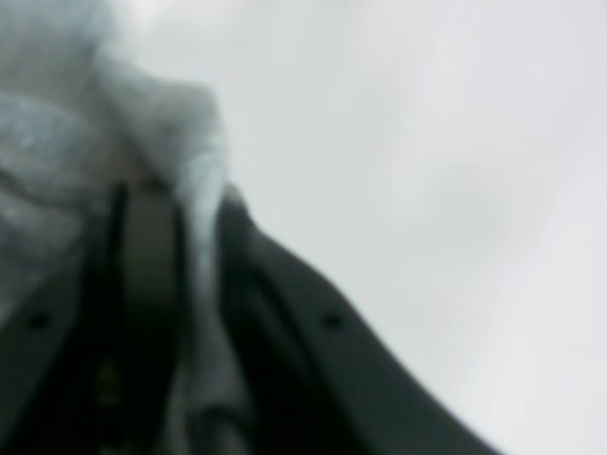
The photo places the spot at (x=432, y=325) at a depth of 233 millimeters.
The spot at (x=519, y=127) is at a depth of 260 millimeters.
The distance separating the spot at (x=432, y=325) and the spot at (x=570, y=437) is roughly 65 millimeters.
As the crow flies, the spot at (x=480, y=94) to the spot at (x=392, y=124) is 38 millimeters.
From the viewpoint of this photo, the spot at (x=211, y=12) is 226 millimeters away.
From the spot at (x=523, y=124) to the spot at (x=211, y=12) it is 125 millimeters.
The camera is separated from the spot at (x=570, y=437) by 243 millimeters.
